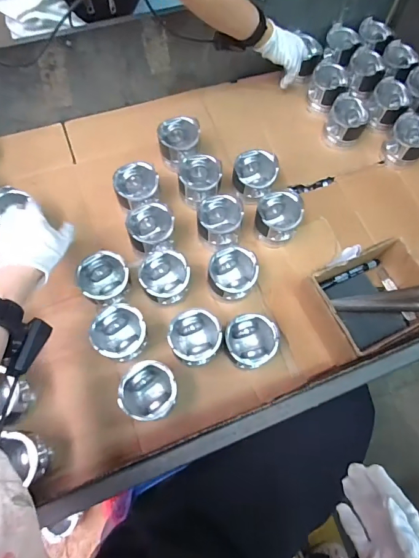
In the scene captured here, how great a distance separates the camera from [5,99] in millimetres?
722

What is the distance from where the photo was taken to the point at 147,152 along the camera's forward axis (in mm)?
799

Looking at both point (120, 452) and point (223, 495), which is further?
point (120, 452)

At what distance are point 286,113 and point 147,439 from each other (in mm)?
721

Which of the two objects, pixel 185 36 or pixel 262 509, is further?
pixel 185 36

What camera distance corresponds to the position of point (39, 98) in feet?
2.447

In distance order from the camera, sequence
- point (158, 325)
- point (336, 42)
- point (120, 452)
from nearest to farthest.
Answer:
point (120, 452) → point (158, 325) → point (336, 42)

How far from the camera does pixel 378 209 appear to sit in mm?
787

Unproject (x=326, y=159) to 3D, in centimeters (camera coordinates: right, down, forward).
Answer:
(25.3, -25.9, 79.8)

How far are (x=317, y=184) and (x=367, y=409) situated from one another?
470 mm

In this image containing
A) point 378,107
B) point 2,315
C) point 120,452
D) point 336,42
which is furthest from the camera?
point 336,42

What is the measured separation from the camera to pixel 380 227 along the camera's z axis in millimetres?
775

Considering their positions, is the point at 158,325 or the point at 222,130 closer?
the point at 158,325

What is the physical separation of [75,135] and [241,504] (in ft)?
2.477

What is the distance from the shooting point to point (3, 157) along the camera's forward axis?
769 millimetres

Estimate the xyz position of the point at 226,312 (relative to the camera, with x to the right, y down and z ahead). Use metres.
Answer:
(0.032, 0.062, 0.700)

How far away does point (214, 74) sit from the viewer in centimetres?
84.4

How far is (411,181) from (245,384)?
0.559 metres

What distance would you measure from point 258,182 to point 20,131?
0.518 meters

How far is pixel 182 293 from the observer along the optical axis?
0.641 metres

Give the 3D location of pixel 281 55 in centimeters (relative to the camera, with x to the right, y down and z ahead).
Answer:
(14.4, -44.9, 73.6)

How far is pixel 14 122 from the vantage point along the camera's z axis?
2.547 feet

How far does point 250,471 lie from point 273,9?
0.838 metres
